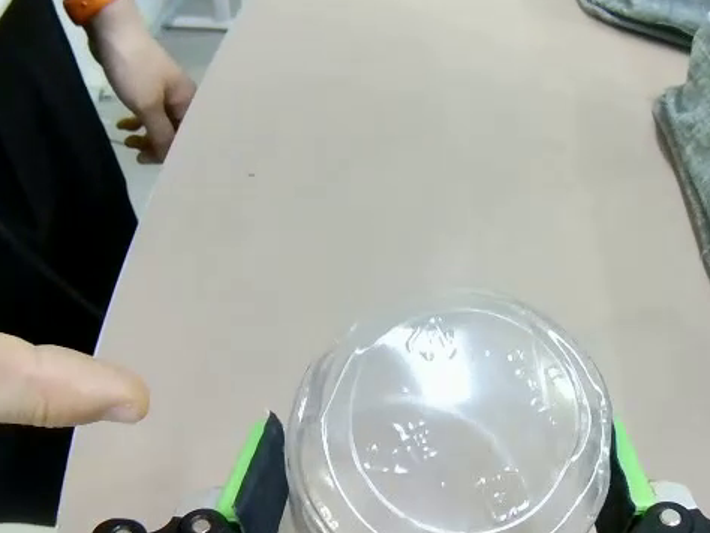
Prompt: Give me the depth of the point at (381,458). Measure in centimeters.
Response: 11.6

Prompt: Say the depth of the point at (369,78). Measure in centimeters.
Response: 31.1

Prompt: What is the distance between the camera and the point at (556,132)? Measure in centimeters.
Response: 29.1

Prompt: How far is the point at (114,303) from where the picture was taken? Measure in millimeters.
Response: 224

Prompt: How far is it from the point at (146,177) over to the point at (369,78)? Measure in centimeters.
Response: 128.7

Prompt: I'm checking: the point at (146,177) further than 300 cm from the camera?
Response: no

